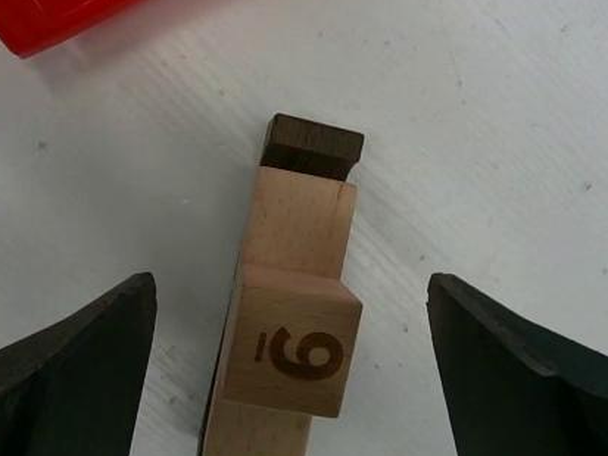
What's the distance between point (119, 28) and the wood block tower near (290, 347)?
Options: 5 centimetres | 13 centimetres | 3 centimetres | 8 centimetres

13 centimetres

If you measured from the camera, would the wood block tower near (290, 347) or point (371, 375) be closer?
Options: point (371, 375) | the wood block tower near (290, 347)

the wood block tower near (290, 347)

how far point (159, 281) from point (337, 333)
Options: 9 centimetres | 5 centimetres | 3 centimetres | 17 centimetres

9 centimetres

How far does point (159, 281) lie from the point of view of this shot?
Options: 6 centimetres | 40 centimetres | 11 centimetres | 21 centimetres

21 centimetres

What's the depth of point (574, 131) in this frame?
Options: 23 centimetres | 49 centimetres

23 centimetres

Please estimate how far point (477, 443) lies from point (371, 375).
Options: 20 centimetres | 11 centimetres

11 centimetres

